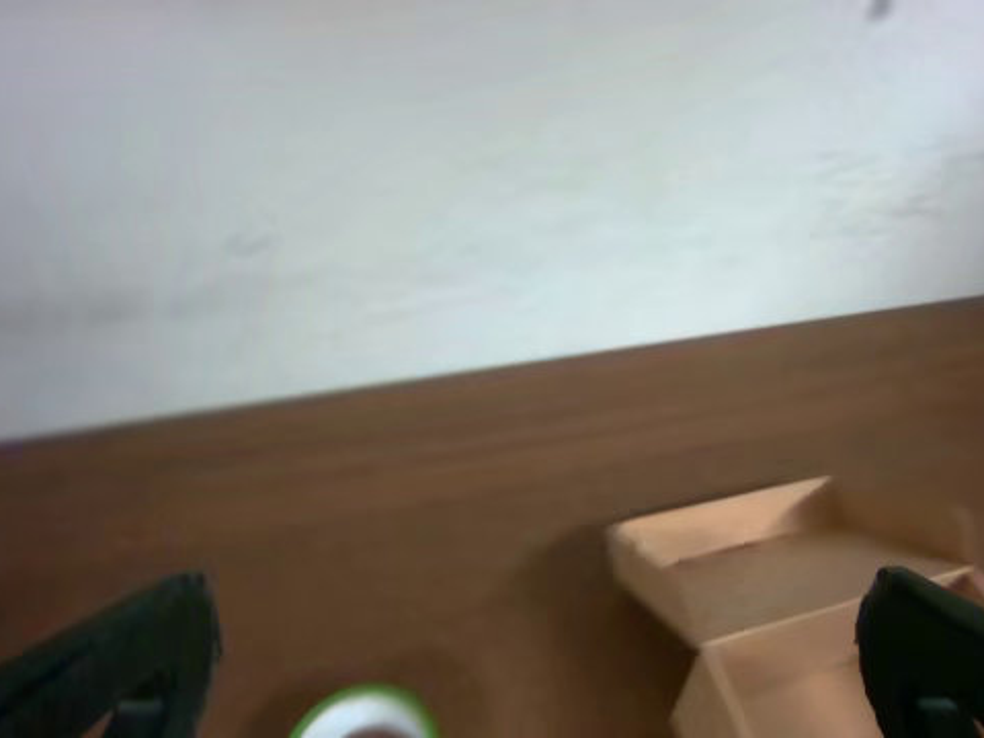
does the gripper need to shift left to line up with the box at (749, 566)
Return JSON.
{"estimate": false}
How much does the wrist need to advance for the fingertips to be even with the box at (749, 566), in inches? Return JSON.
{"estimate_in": 11.7}
